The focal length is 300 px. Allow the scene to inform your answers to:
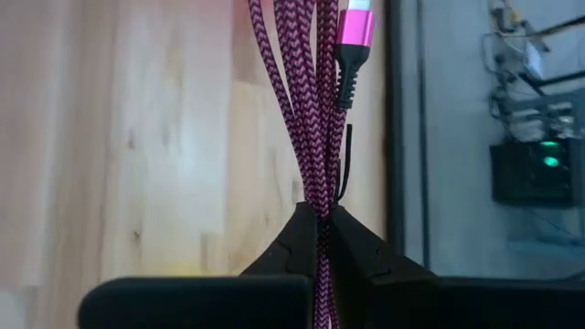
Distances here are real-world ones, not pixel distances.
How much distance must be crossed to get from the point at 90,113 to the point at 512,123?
9.933ft

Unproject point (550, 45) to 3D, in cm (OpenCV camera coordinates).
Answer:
(246.9, -117.6, 283.9)

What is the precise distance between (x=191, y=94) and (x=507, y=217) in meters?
2.696

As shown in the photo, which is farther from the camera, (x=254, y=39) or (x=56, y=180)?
(x=254, y=39)

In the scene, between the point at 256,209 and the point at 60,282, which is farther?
the point at 256,209

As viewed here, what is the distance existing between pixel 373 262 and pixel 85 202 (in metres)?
0.223

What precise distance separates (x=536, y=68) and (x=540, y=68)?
0.202 ft

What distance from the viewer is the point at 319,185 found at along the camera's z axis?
3.74 inches

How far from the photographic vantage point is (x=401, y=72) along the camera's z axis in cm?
39.5

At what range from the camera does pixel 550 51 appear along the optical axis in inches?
111.24

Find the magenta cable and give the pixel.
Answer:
[306,109]

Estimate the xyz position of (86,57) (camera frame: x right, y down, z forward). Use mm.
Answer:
(-153, -82, 218)

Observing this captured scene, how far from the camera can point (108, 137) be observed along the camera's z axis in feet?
0.729

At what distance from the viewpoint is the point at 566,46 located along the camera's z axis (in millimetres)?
2815

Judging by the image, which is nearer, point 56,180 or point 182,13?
point 56,180

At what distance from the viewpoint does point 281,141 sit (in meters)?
0.305

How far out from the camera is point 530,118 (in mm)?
2485

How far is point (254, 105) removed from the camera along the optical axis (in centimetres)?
29.0
